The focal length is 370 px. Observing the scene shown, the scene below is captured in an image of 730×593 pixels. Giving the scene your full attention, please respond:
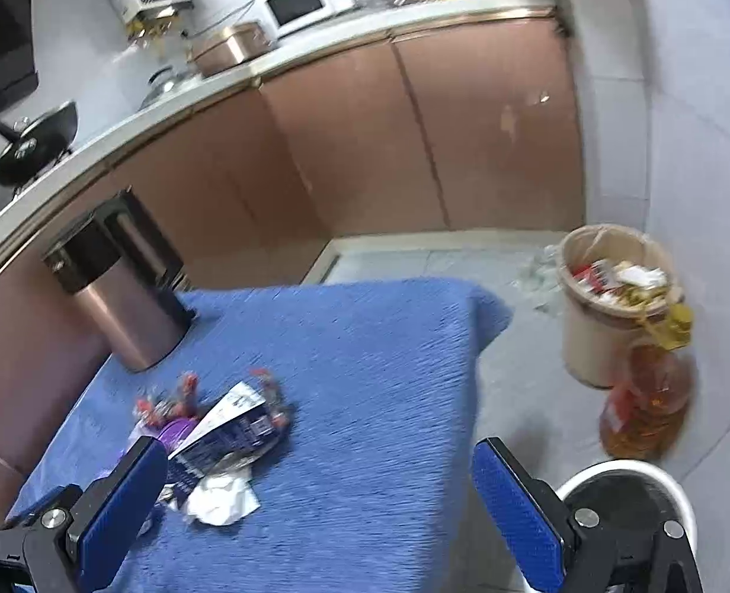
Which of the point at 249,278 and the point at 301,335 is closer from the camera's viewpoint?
the point at 301,335

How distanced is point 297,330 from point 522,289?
79.9 centimetres

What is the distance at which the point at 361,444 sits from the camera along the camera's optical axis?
0.941ft

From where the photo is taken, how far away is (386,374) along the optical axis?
33.8cm

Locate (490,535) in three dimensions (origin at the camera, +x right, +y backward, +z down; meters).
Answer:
(0.254, -0.550, 0.436)

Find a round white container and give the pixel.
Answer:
(628,516)

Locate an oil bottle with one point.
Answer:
[646,404]

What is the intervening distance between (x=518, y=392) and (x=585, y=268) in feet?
1.05

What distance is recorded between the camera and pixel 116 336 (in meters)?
0.44

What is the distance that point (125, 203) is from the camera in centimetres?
38.1

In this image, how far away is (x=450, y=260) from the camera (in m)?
1.21

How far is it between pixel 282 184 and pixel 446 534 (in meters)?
1.08

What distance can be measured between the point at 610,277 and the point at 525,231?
18.57 inches

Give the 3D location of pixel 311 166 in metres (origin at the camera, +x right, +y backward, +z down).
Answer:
(-0.169, -1.160, -0.439)

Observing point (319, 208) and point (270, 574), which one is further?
point (319, 208)

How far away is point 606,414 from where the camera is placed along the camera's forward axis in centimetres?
58.1

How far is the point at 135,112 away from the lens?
1110 millimetres

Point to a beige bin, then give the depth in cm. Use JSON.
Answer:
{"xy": [598, 339], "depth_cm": 60.4}

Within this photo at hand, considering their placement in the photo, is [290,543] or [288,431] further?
[288,431]

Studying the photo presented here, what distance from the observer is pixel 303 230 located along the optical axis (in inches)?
47.70
